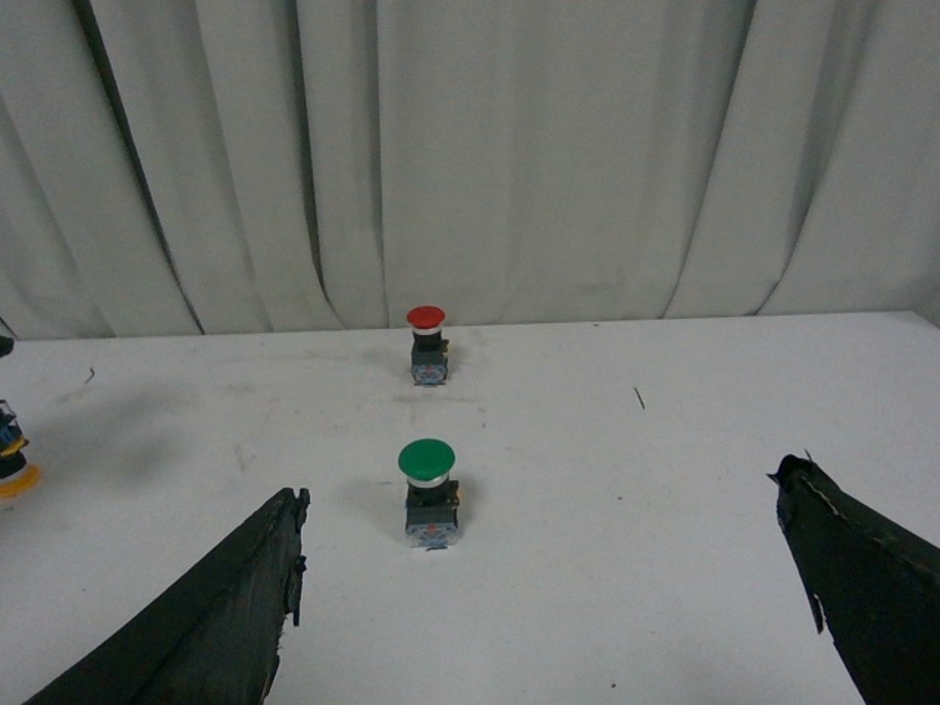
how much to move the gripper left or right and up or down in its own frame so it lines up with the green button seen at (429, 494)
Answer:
3.7 centimetres to the left; 20.6 centimetres down.
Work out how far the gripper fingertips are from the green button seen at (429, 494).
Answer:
30.4 centimetres.
